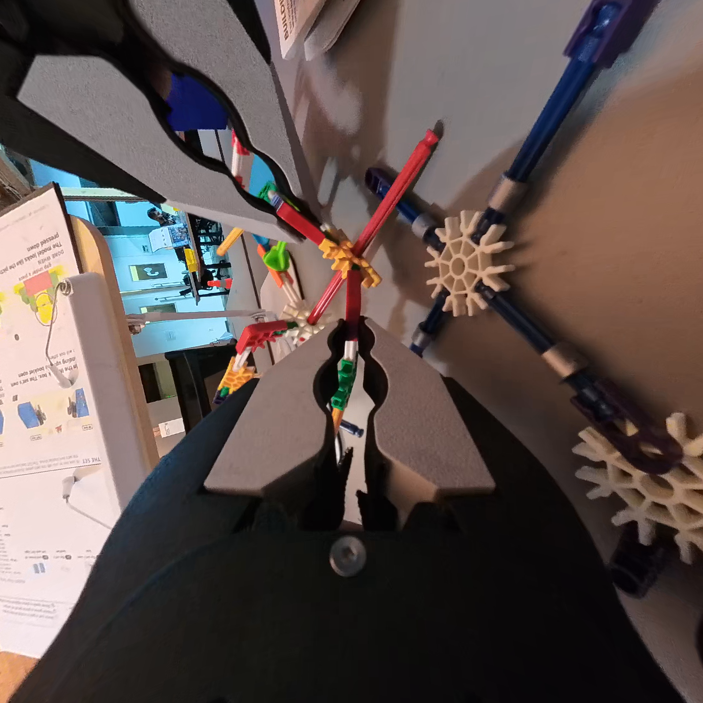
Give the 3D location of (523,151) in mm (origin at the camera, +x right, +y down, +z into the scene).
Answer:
(49, -57, 83)

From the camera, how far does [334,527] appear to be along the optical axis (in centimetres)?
21.4

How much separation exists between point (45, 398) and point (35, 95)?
295 mm

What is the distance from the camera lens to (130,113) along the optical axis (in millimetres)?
94

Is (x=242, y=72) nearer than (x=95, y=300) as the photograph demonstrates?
Yes

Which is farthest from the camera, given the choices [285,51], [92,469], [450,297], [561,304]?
[92,469]

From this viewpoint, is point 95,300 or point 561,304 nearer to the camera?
point 561,304

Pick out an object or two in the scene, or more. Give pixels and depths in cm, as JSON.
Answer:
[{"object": "beige tabletop", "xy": [494, 114], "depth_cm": 9.6}, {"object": "red connector", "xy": [353, 300], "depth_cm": 12.8}, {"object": "colourful plastic rod-and-connector toy model", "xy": [348, 262], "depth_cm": 14.1}]

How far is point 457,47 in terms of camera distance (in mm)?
102

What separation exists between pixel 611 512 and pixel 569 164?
0.341 feet

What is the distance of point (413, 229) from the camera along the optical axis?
5.00 inches

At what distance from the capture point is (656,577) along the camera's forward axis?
3.26 inches

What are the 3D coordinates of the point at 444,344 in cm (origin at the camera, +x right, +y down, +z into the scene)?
(4.3, -0.3, 13.8)

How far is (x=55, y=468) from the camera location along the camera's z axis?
0.278 meters

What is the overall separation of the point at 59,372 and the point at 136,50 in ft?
0.851

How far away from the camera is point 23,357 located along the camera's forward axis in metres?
0.278

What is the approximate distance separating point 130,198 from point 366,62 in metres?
6.285

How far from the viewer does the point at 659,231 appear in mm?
70
